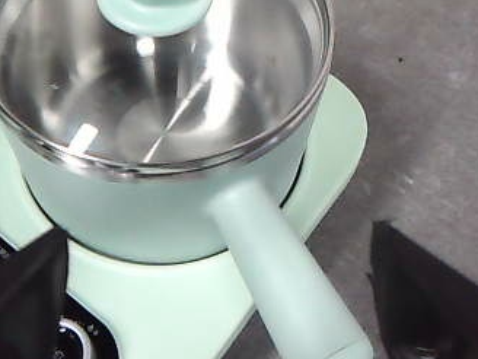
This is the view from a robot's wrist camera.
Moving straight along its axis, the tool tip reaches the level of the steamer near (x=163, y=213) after 0.13 m.
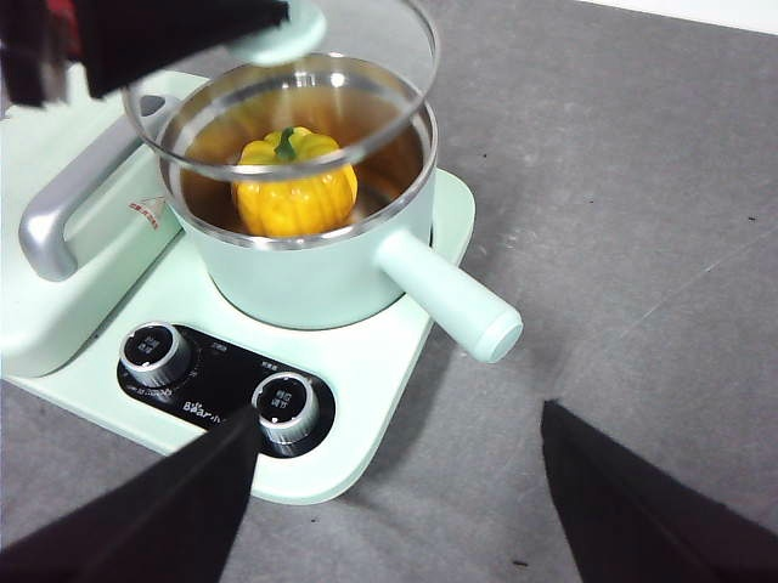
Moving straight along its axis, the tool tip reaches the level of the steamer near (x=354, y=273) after 0.18 m.
